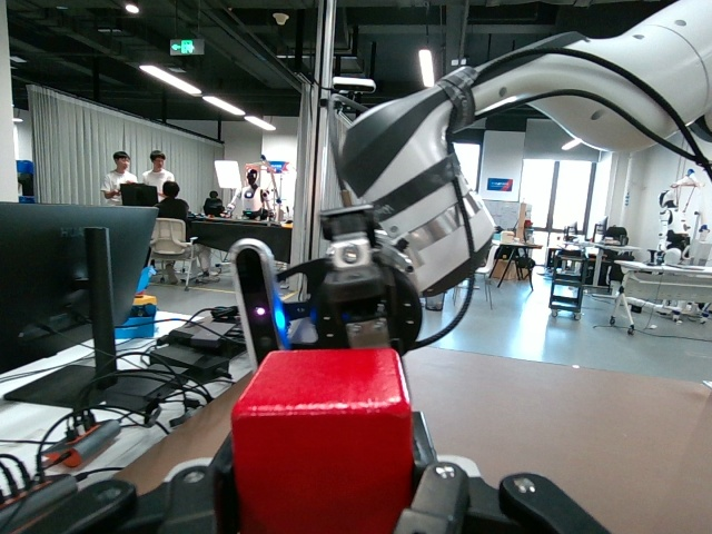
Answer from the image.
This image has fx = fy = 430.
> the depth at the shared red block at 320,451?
Roughly 4.4 in.
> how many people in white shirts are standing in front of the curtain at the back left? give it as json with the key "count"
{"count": 2}
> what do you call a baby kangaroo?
a joey
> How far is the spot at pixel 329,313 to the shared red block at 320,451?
Roughly 7.5 in.
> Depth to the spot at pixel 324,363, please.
Roughly 5.6 in.
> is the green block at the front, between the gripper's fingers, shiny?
it's shiny, but it's red, not green
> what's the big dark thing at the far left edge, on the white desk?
a computer monitor
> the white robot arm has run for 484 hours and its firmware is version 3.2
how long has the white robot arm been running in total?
484 hours
